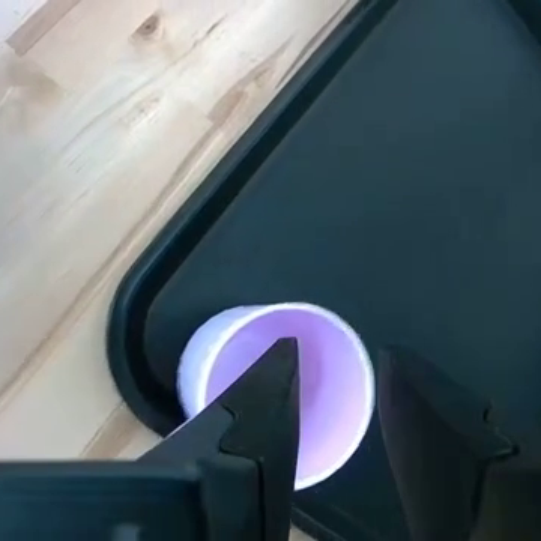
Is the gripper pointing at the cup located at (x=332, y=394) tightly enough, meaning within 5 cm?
No.
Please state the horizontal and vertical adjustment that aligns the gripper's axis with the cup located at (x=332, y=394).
Right: 0.9 cm / down: 9.4 cm.
